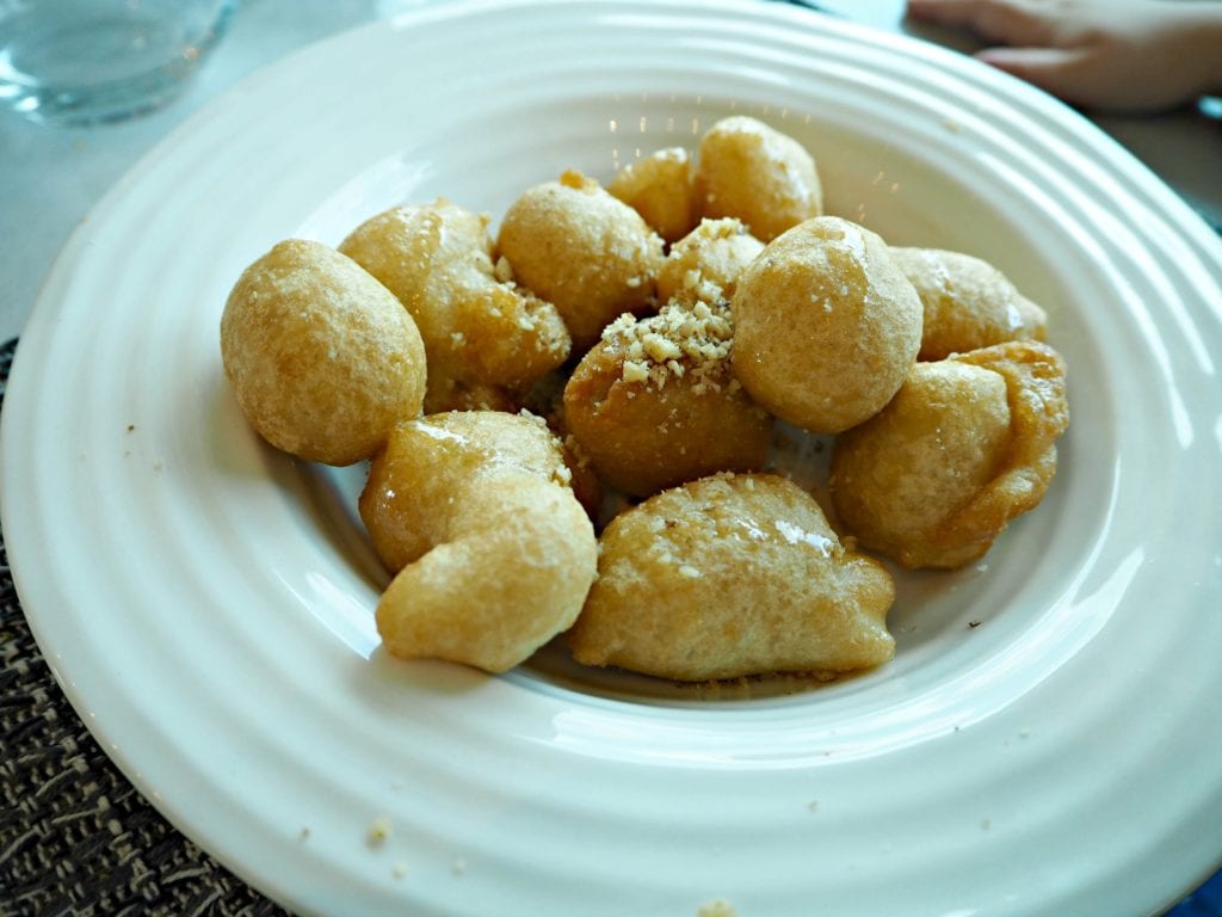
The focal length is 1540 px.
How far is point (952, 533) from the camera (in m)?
0.30
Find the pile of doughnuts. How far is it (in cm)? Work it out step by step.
Pixel: (655, 410)
Opposite edges: (234, 386), (1059, 435)
Size in pixels = sqrt((1059 - 234)^2 + (435 - 386)^2) = 826 px
True size ≈ 16.1 cm
Depth = focal length * true size / size in pixels = 1540 * 16.1 / 826 = 30.0 cm
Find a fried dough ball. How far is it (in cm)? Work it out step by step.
Pixel: (733, 588)
Opposite edges: (594, 584), (895, 592)
Size in pixels = sqrt((895 - 594)^2 + (592 - 584)^2) = 301 px
True size ≈ 5.6 cm
Depth = focal length * true size / size in pixels = 1540 * 5.6 / 301 = 28.7 cm
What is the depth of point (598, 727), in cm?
26.2
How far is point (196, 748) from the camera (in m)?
0.25
